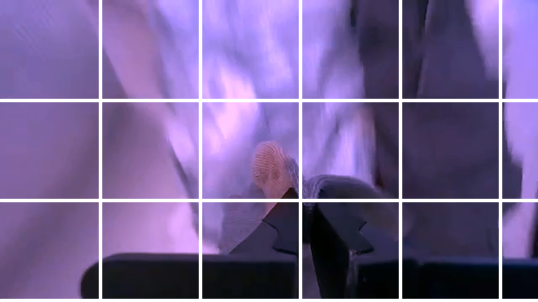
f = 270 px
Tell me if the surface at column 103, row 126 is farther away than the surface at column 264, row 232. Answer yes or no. yes
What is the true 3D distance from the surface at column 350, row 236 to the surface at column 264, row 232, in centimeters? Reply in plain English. The direct distance between the surface at column 350, row 236 and the surface at column 264, row 232 works out to 2.1 cm.
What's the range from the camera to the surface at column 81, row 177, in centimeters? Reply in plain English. The camera is separated from the surface at column 81, row 177 by 32.0 cm.
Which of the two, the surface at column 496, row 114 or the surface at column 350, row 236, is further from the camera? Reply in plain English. Of the two, the surface at column 496, row 114 and the surface at column 350, row 236, the farther is the surface at column 496, row 114.
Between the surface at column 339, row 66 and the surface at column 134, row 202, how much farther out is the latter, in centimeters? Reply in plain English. Relative to the surface at column 339, row 66, the surface at column 134, row 202 is further back by 9.1 cm.
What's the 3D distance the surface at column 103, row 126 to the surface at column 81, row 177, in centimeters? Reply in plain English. The distance separating the surface at column 103, row 126 and the surface at column 81, row 177 is roughly 6.7 cm.
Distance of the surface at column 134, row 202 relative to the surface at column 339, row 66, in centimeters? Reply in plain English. From the surface at column 339, row 66 to the surface at column 134, row 202 it is 26.8 cm.
